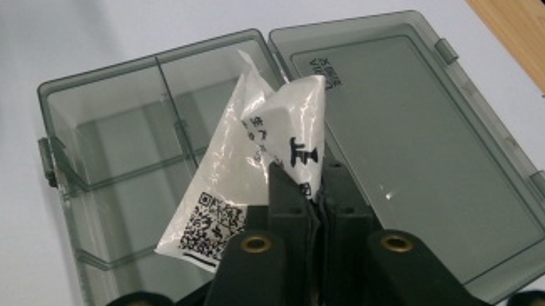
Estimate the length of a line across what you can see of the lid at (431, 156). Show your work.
True size ~ 22.3 cm
Endpoints: (332, 22), (526, 283)
Size in pixels = sqrt((526 - 332)**2 + (283 - 22)**2) = 325 px
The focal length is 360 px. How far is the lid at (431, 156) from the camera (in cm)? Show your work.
Distance from the camera = focal length * true size / size in pixels = 360 * 22.3 / 325 = 24.7 cm
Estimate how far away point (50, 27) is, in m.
0.26
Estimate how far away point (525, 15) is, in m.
0.34
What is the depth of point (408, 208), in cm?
23.0
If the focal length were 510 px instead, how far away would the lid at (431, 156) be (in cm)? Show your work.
Distance from the camera = focal length * true size / size in pixels = 510 * 22.3 / 325 = 35.0 cm
